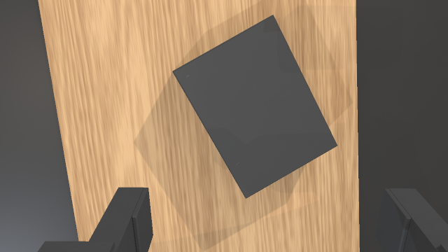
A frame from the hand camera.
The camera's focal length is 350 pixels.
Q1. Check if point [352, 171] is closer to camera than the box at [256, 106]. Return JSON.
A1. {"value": false}

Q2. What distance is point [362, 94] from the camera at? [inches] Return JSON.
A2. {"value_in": 10.9}

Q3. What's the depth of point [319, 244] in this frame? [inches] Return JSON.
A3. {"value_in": 11.4}

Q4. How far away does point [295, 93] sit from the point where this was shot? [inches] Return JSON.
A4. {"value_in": 9.1}

